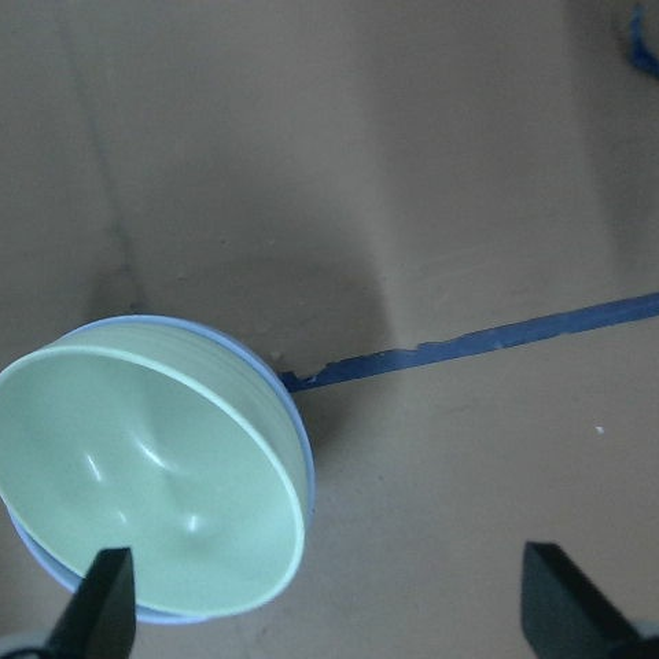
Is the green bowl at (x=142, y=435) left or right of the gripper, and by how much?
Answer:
8 centimetres left
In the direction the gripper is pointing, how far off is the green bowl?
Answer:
around 14 centimetres
